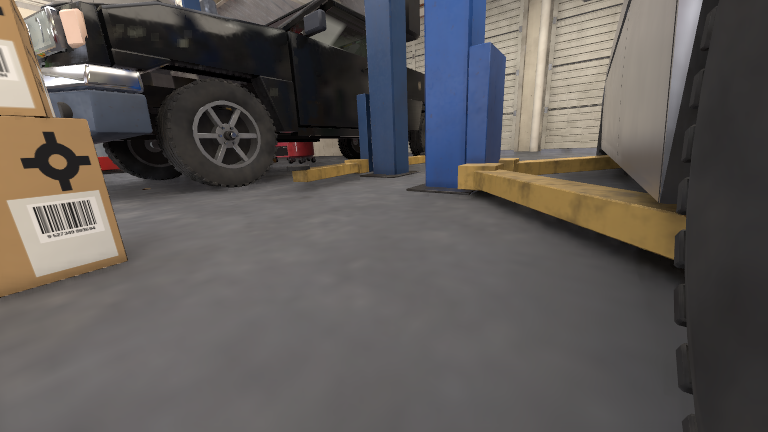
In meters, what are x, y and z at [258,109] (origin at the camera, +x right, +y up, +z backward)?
(-0.853, 0.724, -1.865)

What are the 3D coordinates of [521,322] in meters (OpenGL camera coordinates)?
(0.173, -0.134, -0.346)

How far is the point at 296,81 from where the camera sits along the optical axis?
2.062m

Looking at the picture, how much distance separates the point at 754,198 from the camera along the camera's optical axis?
0.491ft

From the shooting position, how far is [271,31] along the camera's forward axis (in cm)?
186.9

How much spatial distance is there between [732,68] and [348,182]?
1.702 m

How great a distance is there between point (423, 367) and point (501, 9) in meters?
6.538

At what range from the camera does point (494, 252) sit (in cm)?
56.7

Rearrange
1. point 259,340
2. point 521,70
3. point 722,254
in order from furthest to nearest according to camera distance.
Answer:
point 521,70
point 259,340
point 722,254

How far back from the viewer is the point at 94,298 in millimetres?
454

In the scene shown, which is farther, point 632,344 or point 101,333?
point 101,333

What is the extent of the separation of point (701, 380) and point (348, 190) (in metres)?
1.391

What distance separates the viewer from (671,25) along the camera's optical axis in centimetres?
29.5

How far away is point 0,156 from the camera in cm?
45.8

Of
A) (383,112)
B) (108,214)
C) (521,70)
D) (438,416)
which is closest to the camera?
(438,416)

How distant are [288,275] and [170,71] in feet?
5.790

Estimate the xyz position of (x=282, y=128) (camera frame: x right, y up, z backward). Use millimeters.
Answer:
(-753, 649, -2036)

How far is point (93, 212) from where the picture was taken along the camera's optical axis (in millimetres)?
557

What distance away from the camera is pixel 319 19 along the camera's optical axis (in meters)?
1.950

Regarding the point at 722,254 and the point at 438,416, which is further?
the point at 438,416

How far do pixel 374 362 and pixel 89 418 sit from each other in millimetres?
258

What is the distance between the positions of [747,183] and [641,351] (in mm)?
223

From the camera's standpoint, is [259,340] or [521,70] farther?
[521,70]
